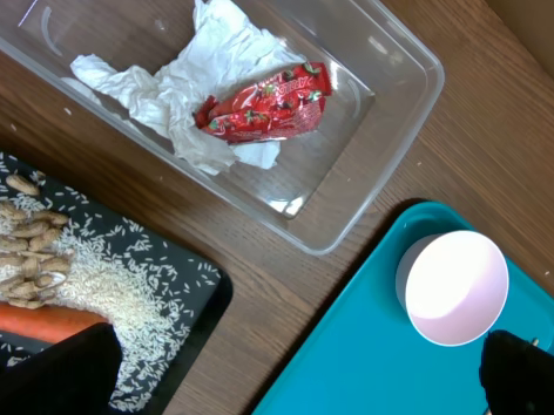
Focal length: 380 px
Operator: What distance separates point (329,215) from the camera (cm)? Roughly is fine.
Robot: Somewhere near 39 centimetres.
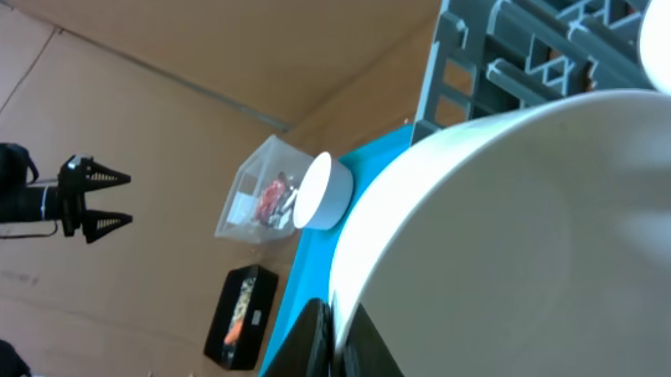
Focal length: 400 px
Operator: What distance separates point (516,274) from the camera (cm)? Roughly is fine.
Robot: Somewhere near 14 centimetres.
